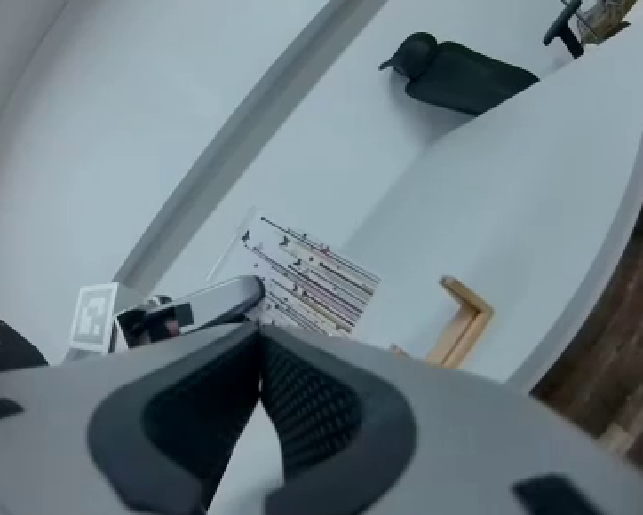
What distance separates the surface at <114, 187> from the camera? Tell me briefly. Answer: The depth of the surface at <114, 187> is 94.6 cm.
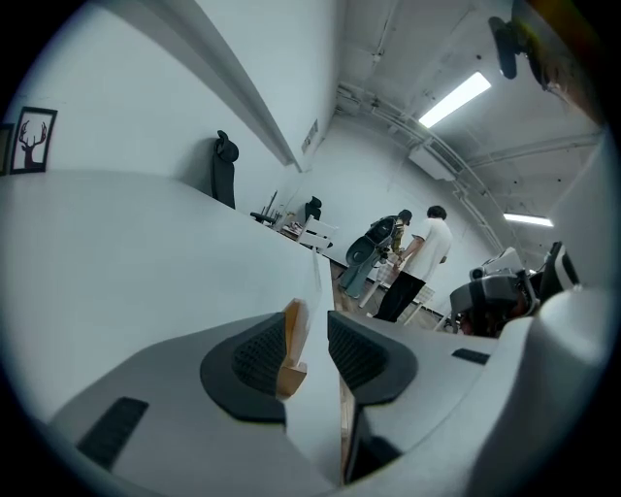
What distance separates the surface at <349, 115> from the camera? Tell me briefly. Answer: The depth of the surface at <349, 115> is 218.8 cm.
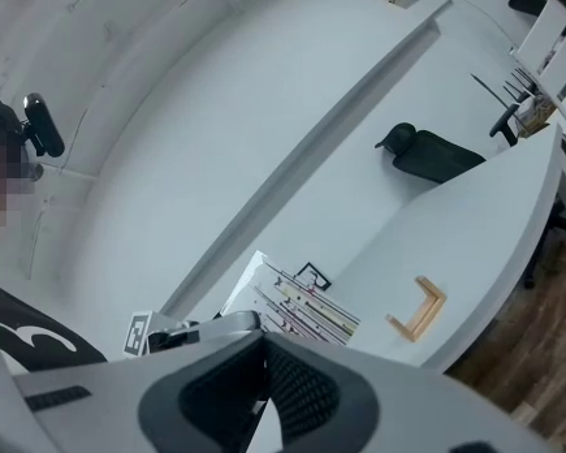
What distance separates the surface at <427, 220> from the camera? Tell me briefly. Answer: The depth of the surface at <427, 220> is 61.8 cm.
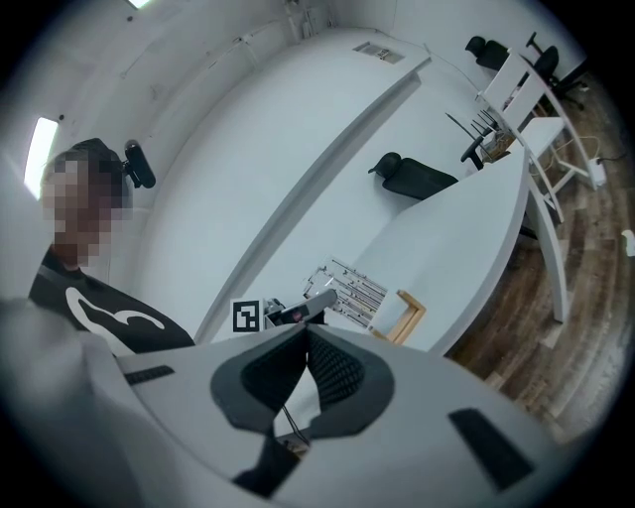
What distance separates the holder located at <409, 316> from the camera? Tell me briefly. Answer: The depth of the holder located at <409, 316> is 23.9 cm.
